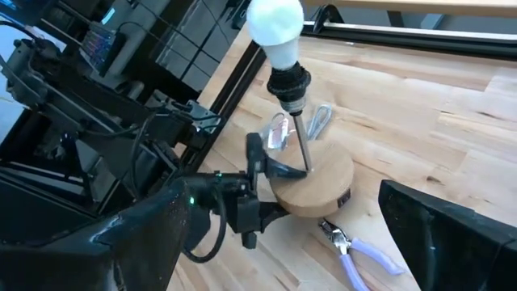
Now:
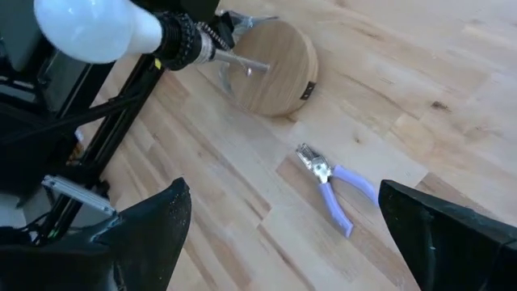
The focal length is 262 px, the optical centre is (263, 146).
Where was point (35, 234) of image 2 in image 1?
out of view
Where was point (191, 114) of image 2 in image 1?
hidden
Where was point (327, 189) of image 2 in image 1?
[347, 260]
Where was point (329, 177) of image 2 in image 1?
[348, 248]
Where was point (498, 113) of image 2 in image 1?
[483, 183]
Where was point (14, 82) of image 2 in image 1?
[70, 178]
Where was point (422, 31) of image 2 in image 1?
[407, 122]
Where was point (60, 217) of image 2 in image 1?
out of view
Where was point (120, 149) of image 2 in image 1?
hidden
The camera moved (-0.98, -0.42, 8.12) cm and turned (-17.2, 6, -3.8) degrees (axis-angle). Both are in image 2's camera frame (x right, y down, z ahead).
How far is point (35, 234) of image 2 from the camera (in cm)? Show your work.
Same point in image 1: out of view, so can't triangulate
Depth by eye ≈ 67.7 cm
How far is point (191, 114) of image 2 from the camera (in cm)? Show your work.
Same point in image 1: hidden, so can't triangulate
Depth by eye ≈ 51.8 cm
